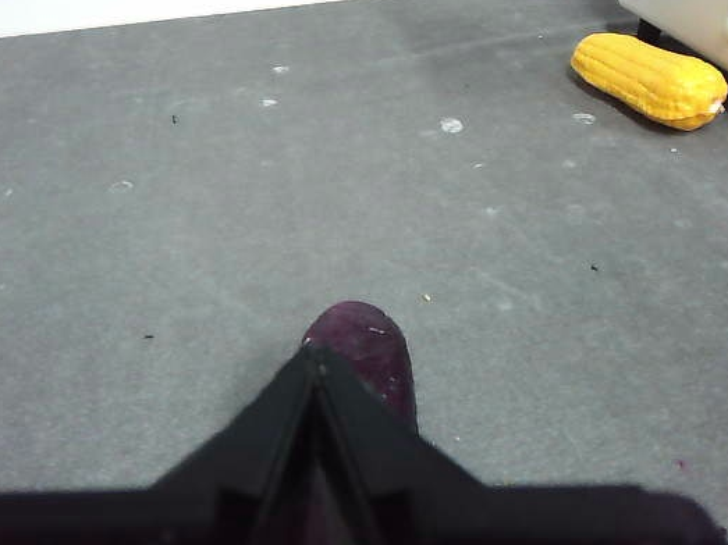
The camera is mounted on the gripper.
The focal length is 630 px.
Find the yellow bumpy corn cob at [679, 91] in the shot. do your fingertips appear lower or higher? In the shot, the fingertips appear lower than the yellow bumpy corn cob at [679, 91].
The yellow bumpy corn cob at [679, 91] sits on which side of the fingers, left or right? That's right.
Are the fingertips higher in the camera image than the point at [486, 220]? No.
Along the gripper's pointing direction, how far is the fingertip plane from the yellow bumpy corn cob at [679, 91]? Around 29.7 centimeters forward.
